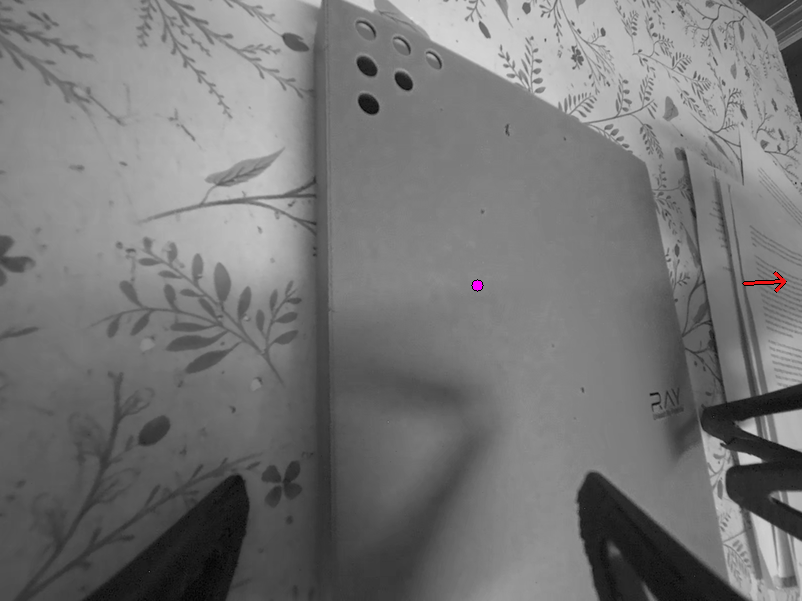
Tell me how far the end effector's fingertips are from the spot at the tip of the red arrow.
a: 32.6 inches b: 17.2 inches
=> b: 17.2 inches
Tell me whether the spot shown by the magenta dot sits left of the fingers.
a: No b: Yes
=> a: No
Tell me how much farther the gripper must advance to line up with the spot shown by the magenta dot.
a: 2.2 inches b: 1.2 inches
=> a: 2.2 inches
